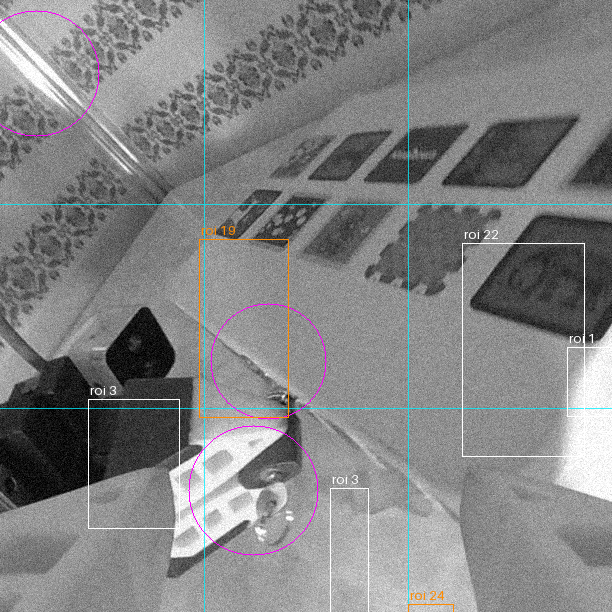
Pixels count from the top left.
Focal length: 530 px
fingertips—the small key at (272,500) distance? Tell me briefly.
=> Around 13.0 cm, I'd say.
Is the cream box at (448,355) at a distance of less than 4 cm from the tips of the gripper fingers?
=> no
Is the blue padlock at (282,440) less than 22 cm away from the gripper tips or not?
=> yes
